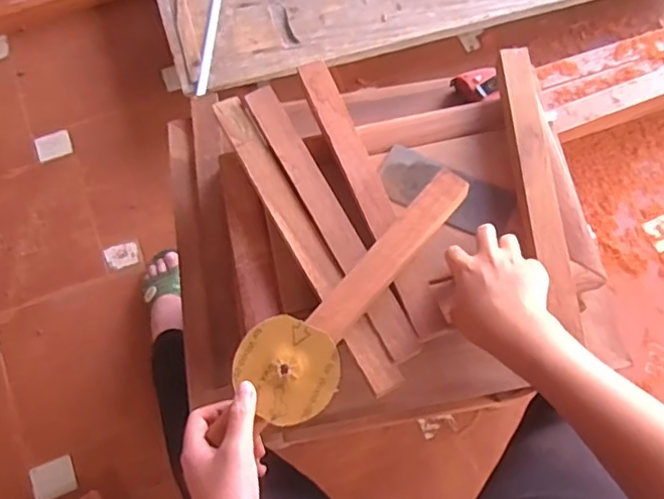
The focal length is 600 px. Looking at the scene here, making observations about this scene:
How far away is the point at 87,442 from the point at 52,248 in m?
0.406

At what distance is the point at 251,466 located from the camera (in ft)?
1.597

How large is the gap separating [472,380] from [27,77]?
129.4cm

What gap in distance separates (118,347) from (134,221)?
11.12 inches

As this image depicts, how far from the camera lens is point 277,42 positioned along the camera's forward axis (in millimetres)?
1269

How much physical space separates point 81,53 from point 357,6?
2.159 feet

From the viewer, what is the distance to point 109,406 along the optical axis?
3.606ft

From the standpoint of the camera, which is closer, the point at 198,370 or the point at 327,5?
the point at 198,370

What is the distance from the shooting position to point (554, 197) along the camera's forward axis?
0.607m

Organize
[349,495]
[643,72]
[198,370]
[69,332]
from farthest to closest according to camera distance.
1. [643,72]
2. [69,332]
3. [349,495]
4. [198,370]

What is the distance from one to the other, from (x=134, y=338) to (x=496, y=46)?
1039mm

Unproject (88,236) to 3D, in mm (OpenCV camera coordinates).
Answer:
(-502, -26, 1254)

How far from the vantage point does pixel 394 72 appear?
4.567ft

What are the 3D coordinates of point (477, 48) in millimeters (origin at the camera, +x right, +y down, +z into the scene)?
(344, -473, 1408)

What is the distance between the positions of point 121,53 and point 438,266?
111.6 cm

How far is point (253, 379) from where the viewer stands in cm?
52.5

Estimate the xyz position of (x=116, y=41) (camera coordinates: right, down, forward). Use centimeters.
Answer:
(-50.4, -48.5, 143.3)

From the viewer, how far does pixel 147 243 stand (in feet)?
4.137

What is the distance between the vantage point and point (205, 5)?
1316 mm

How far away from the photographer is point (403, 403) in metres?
0.622

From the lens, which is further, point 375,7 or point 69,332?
point 375,7

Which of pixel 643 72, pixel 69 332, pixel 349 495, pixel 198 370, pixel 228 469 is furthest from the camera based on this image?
pixel 643 72

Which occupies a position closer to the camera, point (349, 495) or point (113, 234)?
point (349, 495)
